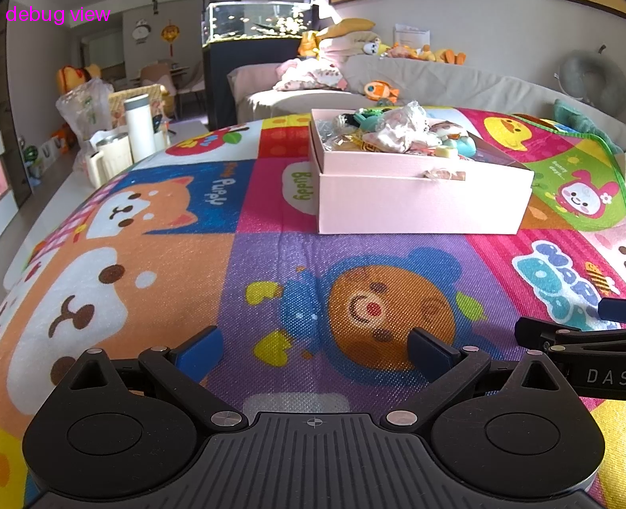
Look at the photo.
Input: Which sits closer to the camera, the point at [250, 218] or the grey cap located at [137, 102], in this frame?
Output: the point at [250, 218]
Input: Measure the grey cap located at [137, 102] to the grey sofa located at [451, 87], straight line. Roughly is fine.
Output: 1265 mm
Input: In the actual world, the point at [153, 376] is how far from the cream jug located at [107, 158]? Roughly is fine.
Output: 704 mm
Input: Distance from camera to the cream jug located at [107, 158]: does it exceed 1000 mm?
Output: no
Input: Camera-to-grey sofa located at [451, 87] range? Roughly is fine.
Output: 1110 mm
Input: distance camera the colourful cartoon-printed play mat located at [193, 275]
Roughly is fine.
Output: 193 mm
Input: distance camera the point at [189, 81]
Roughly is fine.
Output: 3434 mm
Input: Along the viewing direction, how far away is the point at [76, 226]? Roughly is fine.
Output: 257 mm
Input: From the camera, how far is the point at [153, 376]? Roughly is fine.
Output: 74 mm
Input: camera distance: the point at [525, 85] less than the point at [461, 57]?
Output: yes
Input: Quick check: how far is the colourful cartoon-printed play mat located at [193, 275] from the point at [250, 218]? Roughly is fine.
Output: 85 mm
